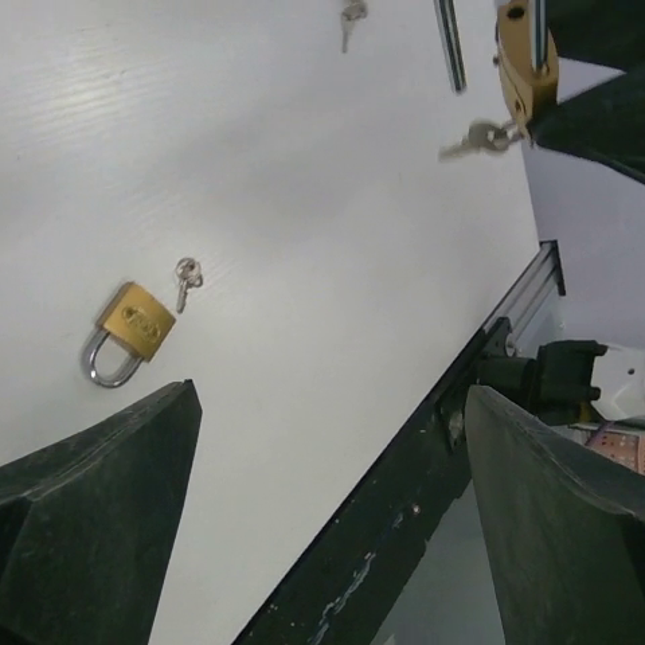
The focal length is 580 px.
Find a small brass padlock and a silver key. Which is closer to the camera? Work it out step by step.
Small brass padlock: pixel (136, 321), depth ≈ 32.8 cm
Silver key: pixel (187, 269), depth ≈ 36.6 cm
Compare the depths: 32.8 < 36.6
Closer to the camera: small brass padlock
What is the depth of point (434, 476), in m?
0.61
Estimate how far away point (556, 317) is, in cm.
90.2
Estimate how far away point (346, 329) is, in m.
0.50
